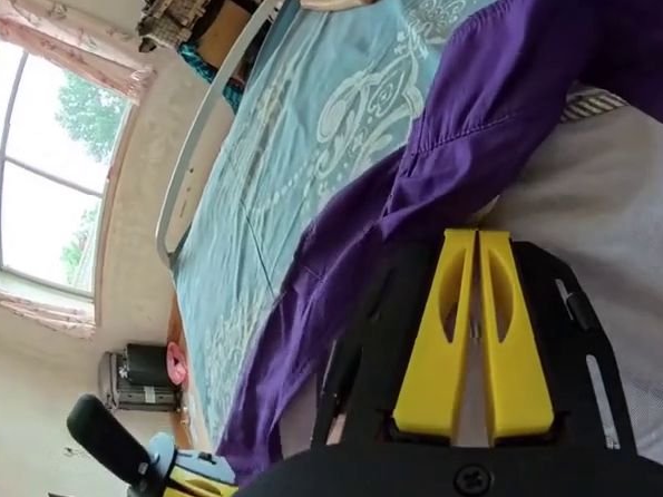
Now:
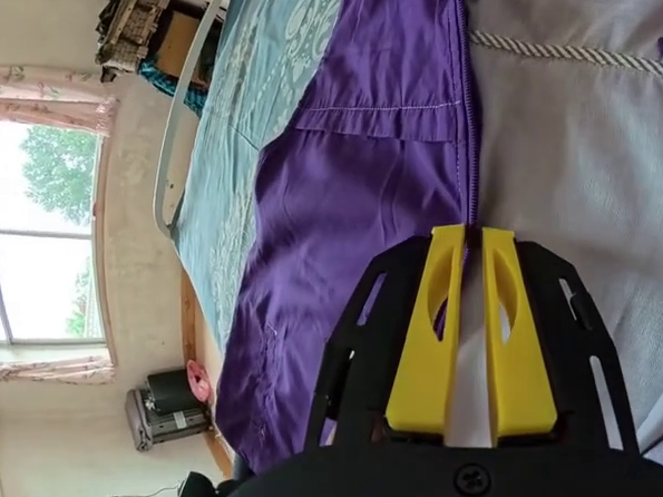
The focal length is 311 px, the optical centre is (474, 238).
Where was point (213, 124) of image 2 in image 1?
[228, 176]
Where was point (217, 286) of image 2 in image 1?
[211, 374]
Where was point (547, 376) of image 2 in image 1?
on the gripper
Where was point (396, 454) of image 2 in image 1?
on the gripper
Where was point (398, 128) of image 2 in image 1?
hidden
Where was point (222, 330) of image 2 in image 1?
[211, 417]
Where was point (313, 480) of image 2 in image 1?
on the gripper
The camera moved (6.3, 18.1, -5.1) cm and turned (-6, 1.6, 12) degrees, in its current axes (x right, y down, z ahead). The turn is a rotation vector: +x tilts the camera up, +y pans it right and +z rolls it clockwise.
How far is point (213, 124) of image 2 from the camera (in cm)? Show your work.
In image 1: (228, 176)
Lens distortion: too large to triangulate
Depth ≈ 50.2 cm
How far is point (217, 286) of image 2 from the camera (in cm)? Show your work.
In image 1: (211, 374)
Lens distortion: too large to triangulate
Depth ≈ 43.4 cm
